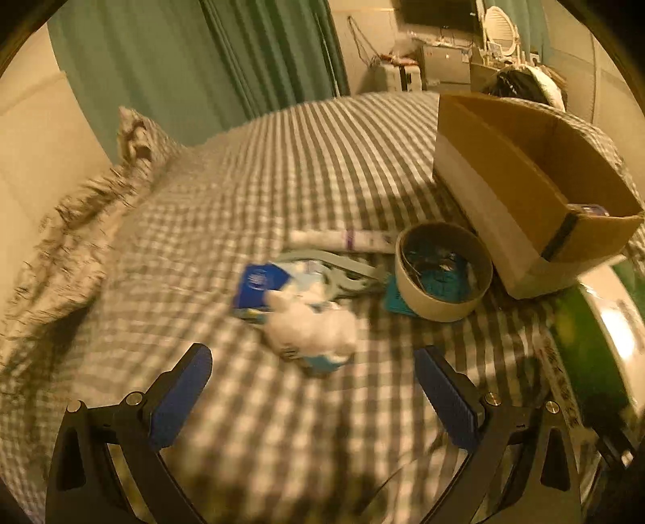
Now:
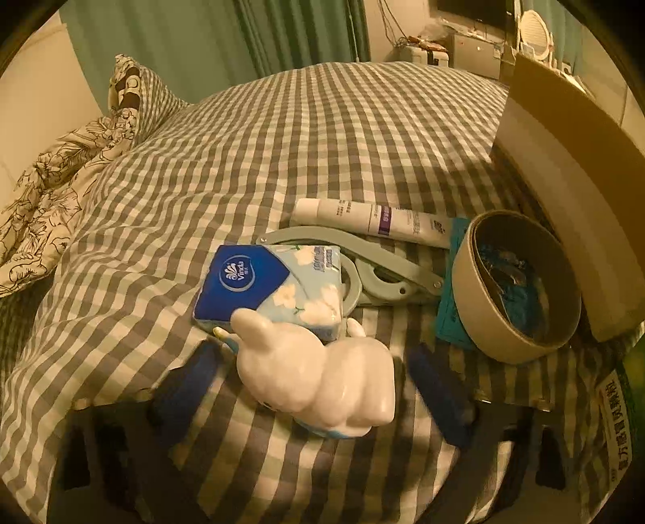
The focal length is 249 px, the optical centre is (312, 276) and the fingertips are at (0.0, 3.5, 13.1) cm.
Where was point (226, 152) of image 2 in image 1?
[234, 199]
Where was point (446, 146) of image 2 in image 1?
[400, 174]
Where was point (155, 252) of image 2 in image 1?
[192, 275]
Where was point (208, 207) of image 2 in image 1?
[227, 241]
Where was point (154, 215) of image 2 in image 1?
[185, 249]
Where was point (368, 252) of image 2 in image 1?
[340, 262]
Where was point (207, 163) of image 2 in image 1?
[220, 208]
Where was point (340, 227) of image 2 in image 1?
[322, 248]
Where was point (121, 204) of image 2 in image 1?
[155, 242]
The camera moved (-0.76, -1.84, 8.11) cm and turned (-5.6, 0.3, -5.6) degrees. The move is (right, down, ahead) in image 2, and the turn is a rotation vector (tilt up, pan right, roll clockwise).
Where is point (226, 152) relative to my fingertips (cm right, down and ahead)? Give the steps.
In image 1: (234, 199)
Lens distortion: too large to triangulate
Depth by eye ≈ 23.0 cm
Right of the camera ≈ -9.2 cm
Down from the camera ≈ -13.1 cm
Offset = (right, down, depth) − fingertips = (-9.2, -13.1, 23.0) − (0.0, 3.5, 13.1) = (-9.2, -16.6, 9.9) cm
If I closed now, would that point be between the fingertips? no
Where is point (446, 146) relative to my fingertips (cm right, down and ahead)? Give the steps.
In image 1: (400, 174)
Lens distortion: too large to triangulate
Depth by eye ≈ 19.6 cm
Right of the camera ≈ 13.3 cm
Down from the camera ≈ -12.9 cm
Offset = (right, down, depth) − fingertips = (13.3, -12.9, 19.6) − (0.0, 3.5, 13.1) = (13.3, -16.4, 6.5) cm
If I closed now, would that point be between the fingertips? no
